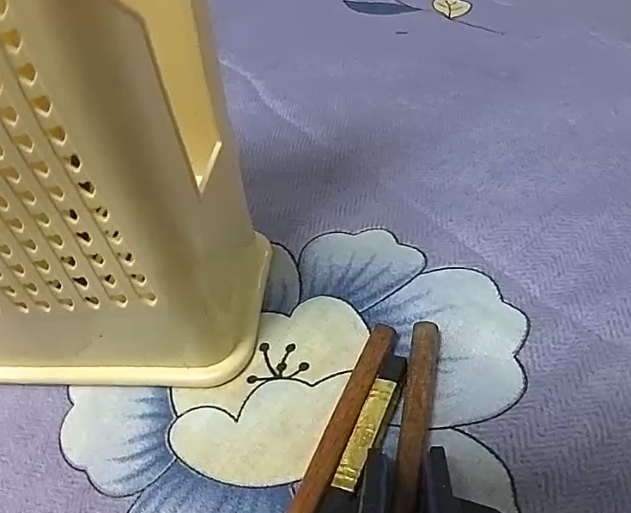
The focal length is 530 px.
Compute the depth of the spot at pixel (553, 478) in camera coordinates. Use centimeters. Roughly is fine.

11

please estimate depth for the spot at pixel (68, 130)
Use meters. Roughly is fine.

0.09

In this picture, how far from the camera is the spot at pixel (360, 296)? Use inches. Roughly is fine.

7

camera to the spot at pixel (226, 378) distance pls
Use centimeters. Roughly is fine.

15

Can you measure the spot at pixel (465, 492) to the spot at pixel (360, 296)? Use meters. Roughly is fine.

0.07

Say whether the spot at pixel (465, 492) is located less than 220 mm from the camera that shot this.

yes

